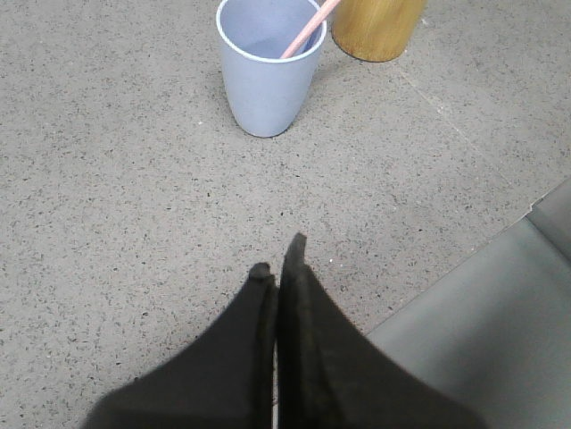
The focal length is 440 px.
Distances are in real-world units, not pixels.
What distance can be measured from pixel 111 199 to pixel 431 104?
1.007ft

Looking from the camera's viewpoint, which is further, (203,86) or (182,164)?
(203,86)

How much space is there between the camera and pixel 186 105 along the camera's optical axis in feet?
1.311

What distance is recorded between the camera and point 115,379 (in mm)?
287

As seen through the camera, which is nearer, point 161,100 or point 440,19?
point 161,100

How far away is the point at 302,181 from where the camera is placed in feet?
1.223

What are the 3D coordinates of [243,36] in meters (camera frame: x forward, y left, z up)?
(0.350, 0.034, 0.126)

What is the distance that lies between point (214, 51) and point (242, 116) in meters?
0.109

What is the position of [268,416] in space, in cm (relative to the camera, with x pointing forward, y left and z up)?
(7.3, 0.3, -3.7)

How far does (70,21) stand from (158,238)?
0.831 feet

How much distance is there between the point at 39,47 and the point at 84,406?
0.320 meters

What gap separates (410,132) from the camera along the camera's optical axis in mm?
411

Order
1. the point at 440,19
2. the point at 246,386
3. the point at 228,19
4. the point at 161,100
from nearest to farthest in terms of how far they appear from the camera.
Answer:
the point at 246,386
the point at 228,19
the point at 161,100
the point at 440,19

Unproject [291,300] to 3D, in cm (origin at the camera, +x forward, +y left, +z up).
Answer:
(9.9, -0.1, -2.4)

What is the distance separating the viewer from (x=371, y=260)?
0.345m

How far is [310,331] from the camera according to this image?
3.11 inches

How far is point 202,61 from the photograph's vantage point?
0.427 meters

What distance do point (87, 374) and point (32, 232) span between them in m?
0.115

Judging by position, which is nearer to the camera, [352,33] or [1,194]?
[1,194]

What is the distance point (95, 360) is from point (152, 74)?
253 mm

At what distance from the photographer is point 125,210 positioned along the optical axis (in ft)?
1.129

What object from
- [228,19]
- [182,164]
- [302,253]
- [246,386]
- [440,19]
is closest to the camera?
[246,386]

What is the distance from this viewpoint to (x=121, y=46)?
0.426m
